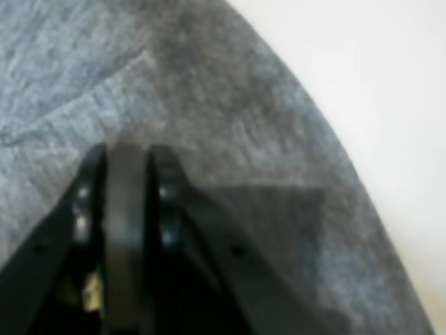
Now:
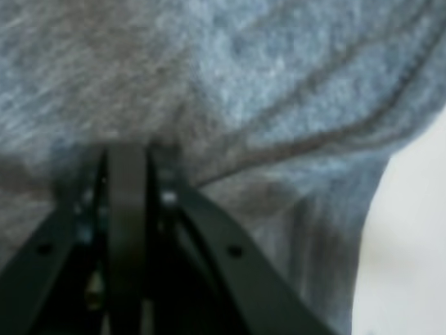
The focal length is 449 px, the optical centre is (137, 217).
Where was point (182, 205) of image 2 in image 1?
on the gripper
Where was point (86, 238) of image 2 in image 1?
on the gripper
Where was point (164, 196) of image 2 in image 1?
on the gripper
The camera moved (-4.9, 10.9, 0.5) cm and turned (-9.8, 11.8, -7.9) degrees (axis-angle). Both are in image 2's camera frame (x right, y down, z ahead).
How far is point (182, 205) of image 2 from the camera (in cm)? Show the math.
Match in image 1: it moves with the camera, so can't triangulate
Estimated depth ~ 9.7 cm
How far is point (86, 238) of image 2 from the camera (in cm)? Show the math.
Match in image 1: it moves with the camera, so can't triangulate
Estimated depth ~ 9.3 cm
